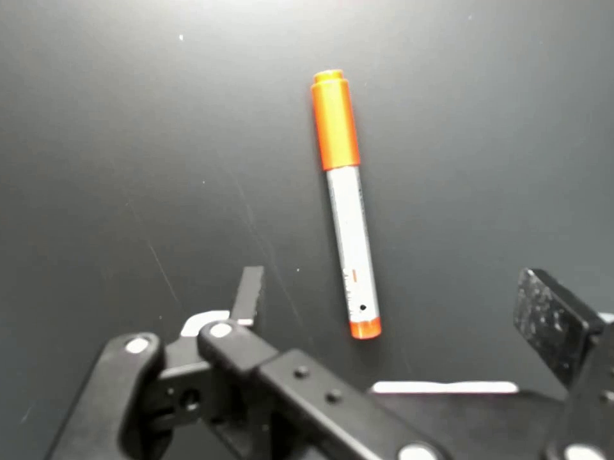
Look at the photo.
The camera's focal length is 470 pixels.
Q: What is the depth value of the orange marker seen at (352, 236), in cm? Return JSON.
A: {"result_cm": 24.2}
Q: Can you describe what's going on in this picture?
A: A capped marker with a white barrel and orange ends lies on a dark, lightly scratched surface. The black fingers of a gripper reach in from the bottom of the view, one on each side, and they aren't touching the marker.
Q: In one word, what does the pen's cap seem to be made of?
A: Plastic
Q: Estimate the extra distance from the camera to the spot at pixel (270, 43) compared with the spot at pixel (535, 301). [cm] Return JSON.
A: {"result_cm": 10.5}
Q: What is the true 3D distance from the spot at pixel (11, 254) to the orange marker seen at (352, 236), in cm? Return JSON.
A: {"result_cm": 19.2}
Q: How far do you reckon the spot at pixel (497, 70) is from the spot at pixel (488, 238), in cm? Return JSON.
A: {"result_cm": 9.0}
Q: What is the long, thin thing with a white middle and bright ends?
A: A marker pen
